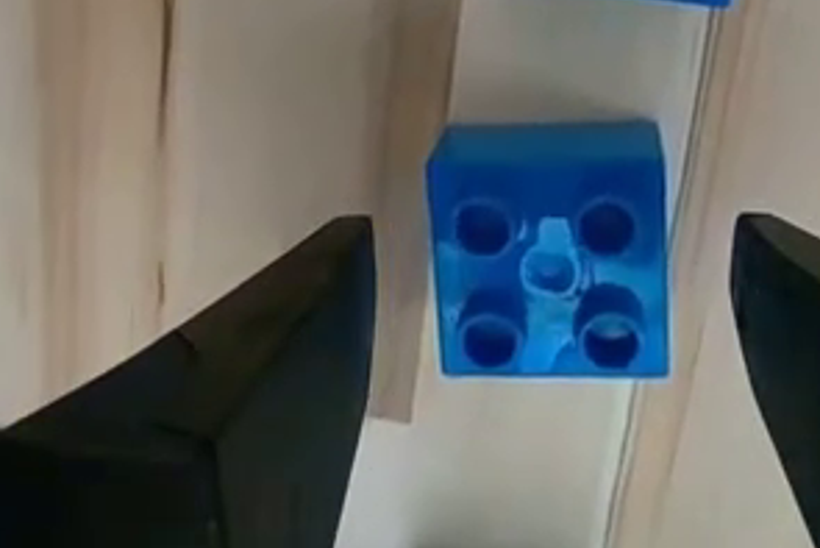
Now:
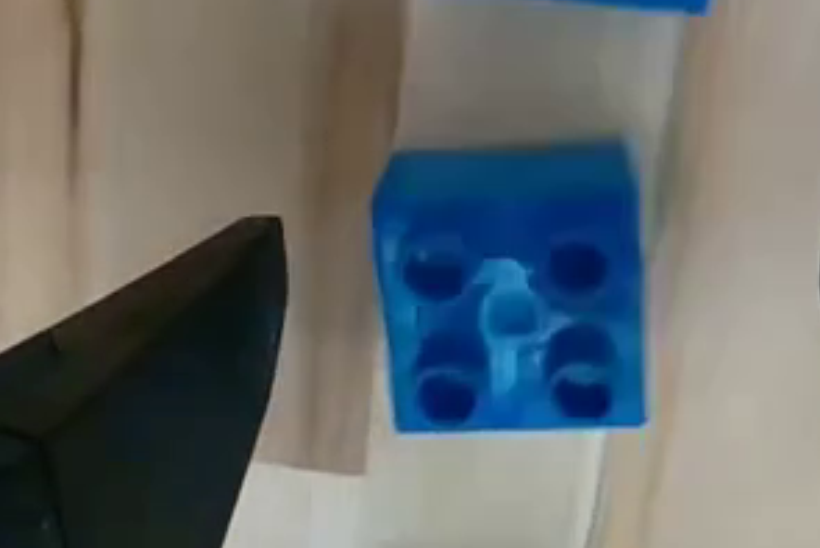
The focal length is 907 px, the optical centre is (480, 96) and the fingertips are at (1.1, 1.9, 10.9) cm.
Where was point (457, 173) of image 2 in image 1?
[503, 145]
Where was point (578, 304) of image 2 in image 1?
[607, 264]
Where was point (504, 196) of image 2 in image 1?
[545, 166]
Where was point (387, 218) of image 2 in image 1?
[440, 183]
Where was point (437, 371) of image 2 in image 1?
[481, 319]
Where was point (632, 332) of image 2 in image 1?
[657, 290]
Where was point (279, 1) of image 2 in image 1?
out of view
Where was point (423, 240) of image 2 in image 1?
[472, 203]
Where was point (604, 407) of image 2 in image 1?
[631, 358]
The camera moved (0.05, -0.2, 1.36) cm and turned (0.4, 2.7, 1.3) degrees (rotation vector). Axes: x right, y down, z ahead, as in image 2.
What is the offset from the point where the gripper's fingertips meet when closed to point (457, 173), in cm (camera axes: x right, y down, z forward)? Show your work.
Match in image 1: (503, 145)
Lens distortion: small
With the camera's turn undone = (503, 145) rotated by (-0.4, -2.7, -1.3) degrees = (461, 151)
Shift in y = 151 − 173 = -22 px
Pixels from centre = 151 − 96 = 55 px
Depth = (focal length × move down − pixels from centre × move ahead) / shift = (907 × (-0.2) − 55 × 1.36) / (-22) = (-181.4 − 74.8) / (-22) = -256.2 / (-22) = 11.6 cm
Right of the camera = (x − centre x) × depth / focal length = (457 − 480) × 11.6 / 907 = -0.3 cm
Down from the camera = (y − centre y) × depth / focal length = (173 − 96) × 11.6 / 907 = 1.0 cm
From the fingertips = (right, down, depth) − fingertips = (-0.3, 1.0, 11.6) − (1.1, 1.9, 10.9) = (-1.4, -0.9, 0.7) cm
Is that point where the fingertips would close? maybe
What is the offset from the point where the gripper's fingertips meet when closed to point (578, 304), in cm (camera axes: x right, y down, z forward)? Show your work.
Match in image 1: (607, 264)
Lens distortion: small
With the camera's turn undone = (607, 264) rotated by (-0.4, -2.7, -1.3) degrees = (568, 267)
Shift in y = 267 − 304 = -37 px
Pixels from centre = 267 − 96 = 171 px
Depth = (focal length × move down − pixels from centre × move ahead) / shift = (907 × (-0.2) − 171 × 1.36) / (-37) = (-181.4 − 232.56) / (-37) = -413.96 / (-37) = 11.2 cm
Right of the camera = (x − centre x) × depth / focal length = (578 − 480) × 11.2 / 907 = 1.2 cm
Down from the camera = (y − centre y) × depth / focal length = (304 − 96) × 11.2 / 907 = 2.6 cm
From the fingertips = (right, down, depth) − fingertips = (1.2, 2.6, 11.2) − (1.1, 1.9, 10.9) = (0.1, 0.7, 0.3) cm
Is that point where the fingertips would close? yes
